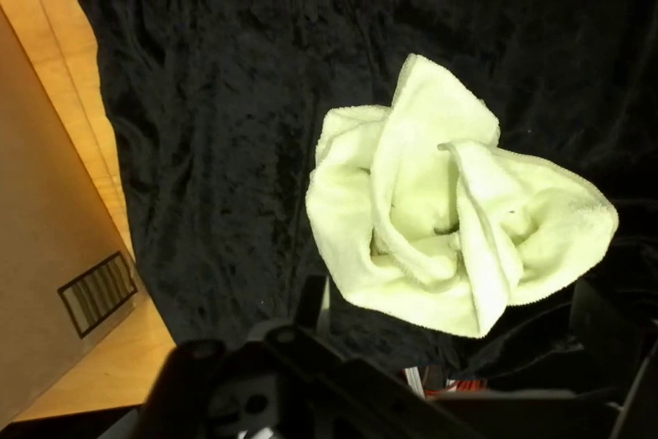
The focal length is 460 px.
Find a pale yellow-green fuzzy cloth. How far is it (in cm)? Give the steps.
Location: (462, 227)
Opposite edges: (322, 126), (541, 299)
Size in pixels = √((541 - 322)² + (299 - 126)²) = 279 px
True size ≈ 19.3 cm
Depth = focal length × true size / size in pixels = 460 × 19.3 / 279 = 31.8 cm
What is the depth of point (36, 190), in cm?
30.5
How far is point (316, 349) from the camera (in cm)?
11.0
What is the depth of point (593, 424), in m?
0.088
